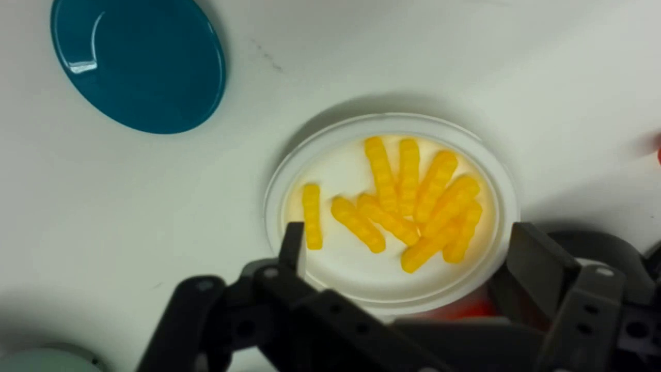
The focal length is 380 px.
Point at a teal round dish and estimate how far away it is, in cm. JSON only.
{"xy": [138, 49], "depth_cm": 22.1}
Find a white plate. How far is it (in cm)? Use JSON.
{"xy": [343, 267], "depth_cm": 29.9}
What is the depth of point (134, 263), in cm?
32.8
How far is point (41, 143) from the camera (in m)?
0.265
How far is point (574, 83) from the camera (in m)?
0.221
